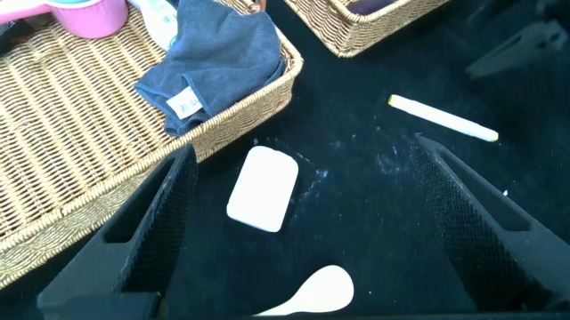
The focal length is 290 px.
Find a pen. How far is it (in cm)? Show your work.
Position in the image: (443, 119)
Opposite edges: (388, 98), (498, 138)
Span in pixels = sqrt((498 - 388)**2 + (138 - 98)**2) = 117 px
Actual span ~ 15.7 cm
Distance from the camera = focal length * actual span / span in pixels = 290 * 15.7 / 117 = 38.9 cm
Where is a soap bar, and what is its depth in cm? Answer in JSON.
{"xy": [264, 188], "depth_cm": 30.5}
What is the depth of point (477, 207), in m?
0.08
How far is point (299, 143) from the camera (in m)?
0.35
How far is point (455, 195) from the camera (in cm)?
9.1
